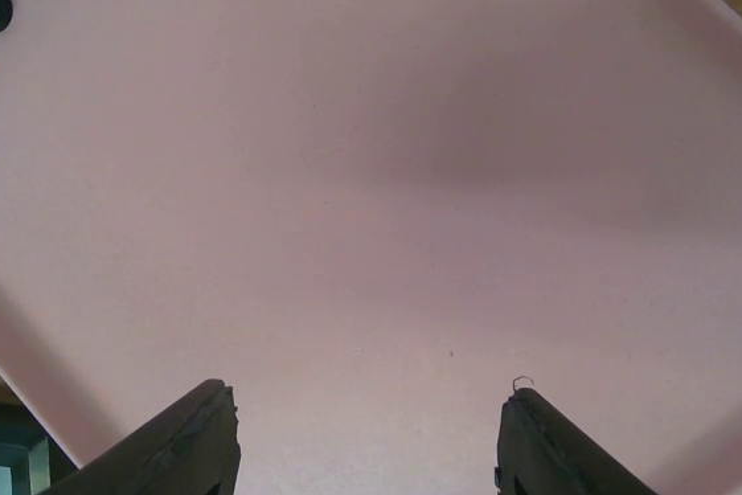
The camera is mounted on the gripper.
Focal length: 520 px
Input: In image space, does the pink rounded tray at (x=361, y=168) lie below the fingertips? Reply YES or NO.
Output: NO
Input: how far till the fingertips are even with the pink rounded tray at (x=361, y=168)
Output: 72 mm
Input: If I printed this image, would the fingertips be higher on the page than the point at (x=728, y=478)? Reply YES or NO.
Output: YES
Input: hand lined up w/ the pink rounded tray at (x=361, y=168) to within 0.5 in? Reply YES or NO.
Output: NO
